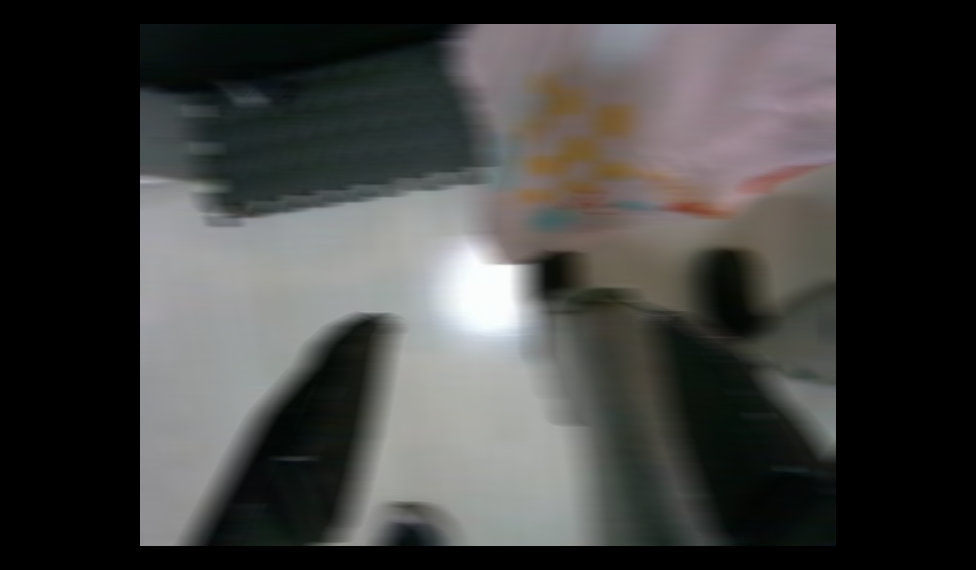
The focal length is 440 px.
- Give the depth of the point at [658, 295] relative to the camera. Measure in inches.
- 25.0 inches.
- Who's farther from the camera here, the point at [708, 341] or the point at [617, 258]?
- The point at [617, 258] is deeper.
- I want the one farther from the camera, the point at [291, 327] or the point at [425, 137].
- The point at [291, 327] is more distant.
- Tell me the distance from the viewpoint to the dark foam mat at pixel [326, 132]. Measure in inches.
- The dark foam mat at pixel [326, 132] sits about 24.1 inches away.
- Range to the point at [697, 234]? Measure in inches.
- 24.3 inches, roughly.
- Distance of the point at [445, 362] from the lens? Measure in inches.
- Approximately 26.9 inches.
